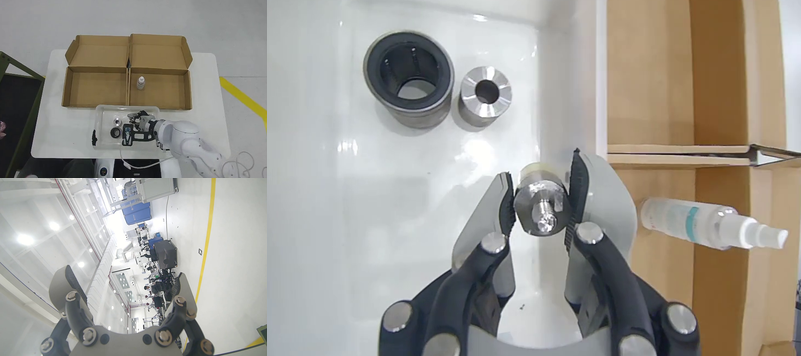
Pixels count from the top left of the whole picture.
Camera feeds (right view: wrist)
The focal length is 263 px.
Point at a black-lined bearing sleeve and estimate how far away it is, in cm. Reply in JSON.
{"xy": [408, 79], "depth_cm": 21.4}
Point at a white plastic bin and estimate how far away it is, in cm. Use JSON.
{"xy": [593, 60], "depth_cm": 18.1}
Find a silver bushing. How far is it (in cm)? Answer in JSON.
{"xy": [485, 96], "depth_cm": 20.8}
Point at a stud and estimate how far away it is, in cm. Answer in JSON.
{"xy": [532, 200], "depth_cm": 11.0}
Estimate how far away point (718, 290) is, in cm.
31.8
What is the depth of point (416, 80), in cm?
22.1
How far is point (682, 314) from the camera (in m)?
0.07
